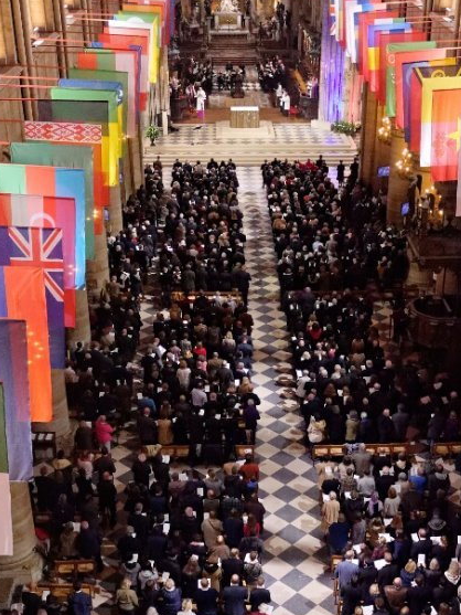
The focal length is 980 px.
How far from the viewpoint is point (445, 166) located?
1743 centimetres

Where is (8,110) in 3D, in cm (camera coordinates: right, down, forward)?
(-409, -360, 1828)

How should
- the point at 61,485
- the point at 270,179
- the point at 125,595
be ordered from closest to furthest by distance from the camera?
1. the point at 125,595
2. the point at 61,485
3. the point at 270,179

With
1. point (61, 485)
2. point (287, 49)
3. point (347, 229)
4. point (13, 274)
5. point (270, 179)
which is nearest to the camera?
point (13, 274)

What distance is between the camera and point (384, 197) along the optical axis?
32046 millimetres

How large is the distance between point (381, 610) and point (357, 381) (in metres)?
6.59

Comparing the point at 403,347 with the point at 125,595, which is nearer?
the point at 125,595

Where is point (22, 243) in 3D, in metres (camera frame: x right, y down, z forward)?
(-2.51, -0.77, 11.94)

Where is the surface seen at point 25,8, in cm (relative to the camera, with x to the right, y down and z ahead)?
(-396, -578, 1935)

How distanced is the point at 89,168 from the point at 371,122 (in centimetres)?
1923

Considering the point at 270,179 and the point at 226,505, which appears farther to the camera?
the point at 270,179

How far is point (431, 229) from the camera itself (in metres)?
21.1

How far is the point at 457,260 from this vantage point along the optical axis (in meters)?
21.3

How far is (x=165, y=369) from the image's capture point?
19482mm

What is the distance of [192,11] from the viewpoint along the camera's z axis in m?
65.8

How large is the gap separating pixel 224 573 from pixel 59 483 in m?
3.70

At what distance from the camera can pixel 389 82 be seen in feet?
69.8

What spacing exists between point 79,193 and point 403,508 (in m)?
7.24

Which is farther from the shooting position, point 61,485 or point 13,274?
point 61,485

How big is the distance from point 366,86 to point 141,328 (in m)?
14.6

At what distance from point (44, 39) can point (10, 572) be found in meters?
12.4

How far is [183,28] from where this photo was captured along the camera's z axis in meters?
61.0

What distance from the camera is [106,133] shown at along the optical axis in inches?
671
